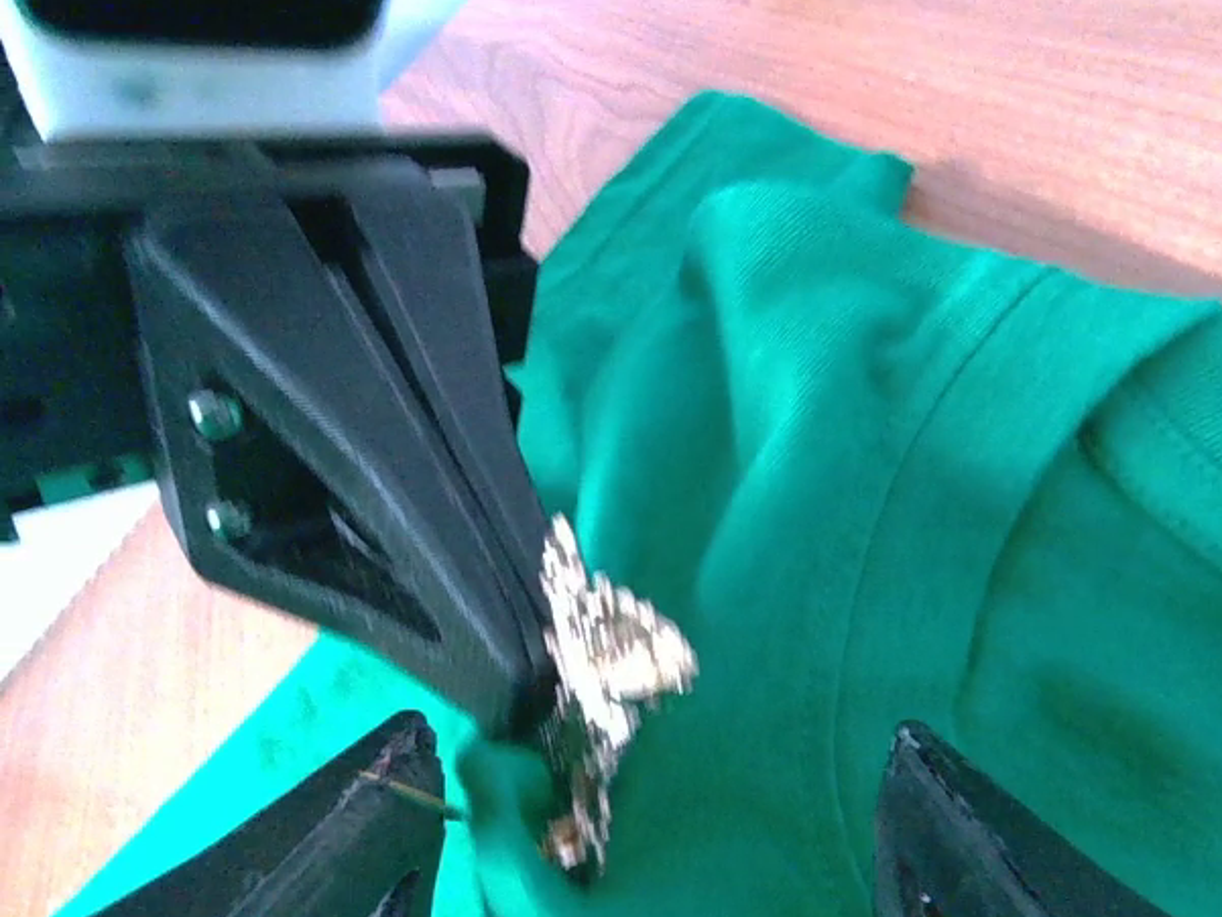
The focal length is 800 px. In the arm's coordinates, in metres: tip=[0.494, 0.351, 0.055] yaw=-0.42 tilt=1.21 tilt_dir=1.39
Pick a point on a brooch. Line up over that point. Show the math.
Brooch: at (604, 651)
Where the gripper would land: (662, 747)
Error right in the picture: about 0.005 m (measured in the arm's xy plane; from this camera angle, the point appears left of the landing spot)
Error up in the picture: about 0.003 m
Picture right, in the arm's axes = (cos(yaw), sin(yaw)) = (cos(-0.42), sin(-0.42)) = (0.913, -0.408)
Picture up, in the arm's axes = (-sin(yaw), cos(yaw)) = (0.408, 0.913)
Move = error right * picture right + error up * picture up = 0.005 * (0.913, -0.408) + 0.003 * (0.408, 0.913) = (0.006, 0.001) m
Target = tip + move = (0.494, 0.351) + (0.006, 0.001) = (0.500, 0.352) m
Length of the move = sqrt(0.006^2 + 0.001^2) = 0.006 m
Lined up already (within 0.02 m)? 0.006 < 0.02, so yes
